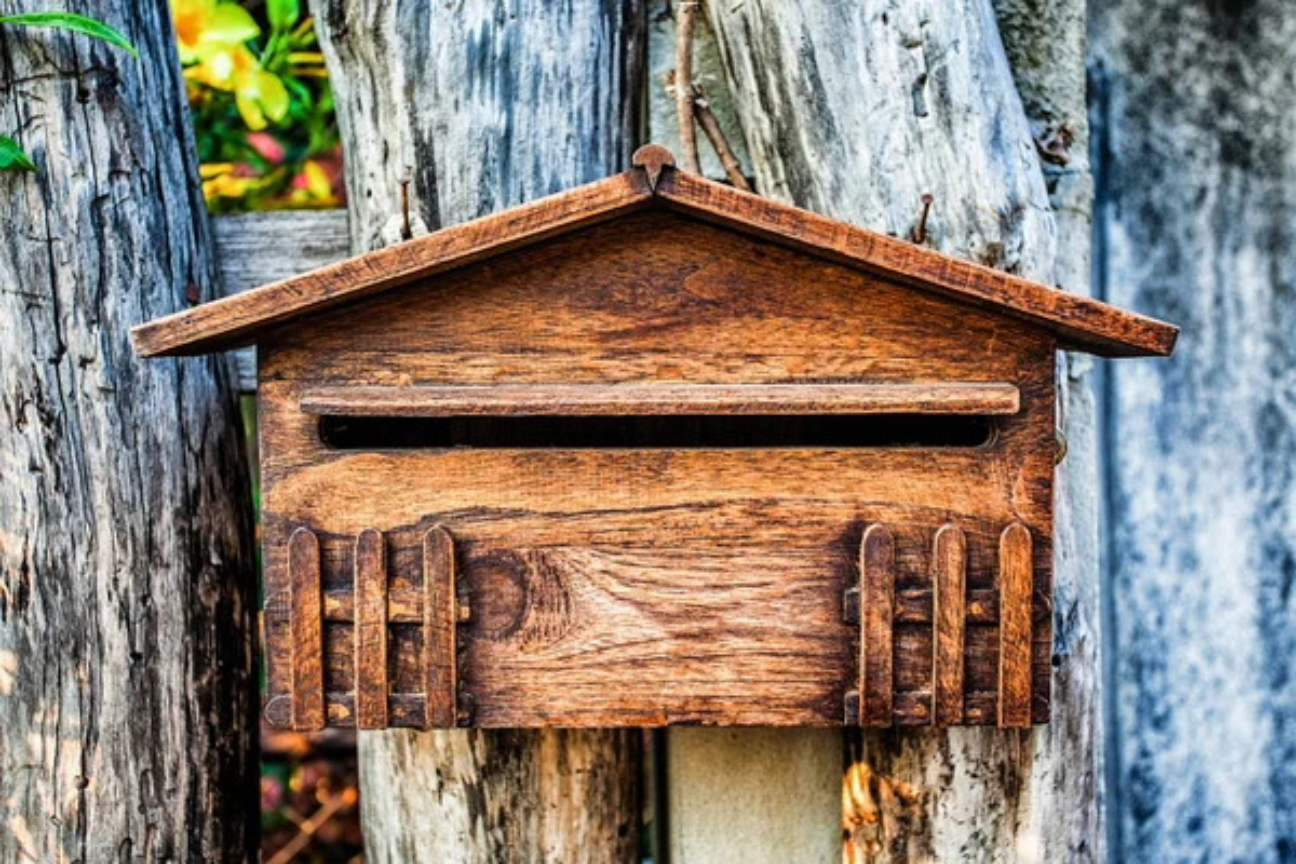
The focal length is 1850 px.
Prompt: Not the length, the width: how wide is the wooden picket detail at (1016, 625)? (Unit: inches)
Response: ~0.4 in

Prompt: So how long's the wooden picket detail at (1016, 625)? (Unit: inches)
Response: ~3.2 in

Prompt: Report the depth value at the wooden picket detail at (1016, 625). (Unit: inches)
Response: ~29.2 in

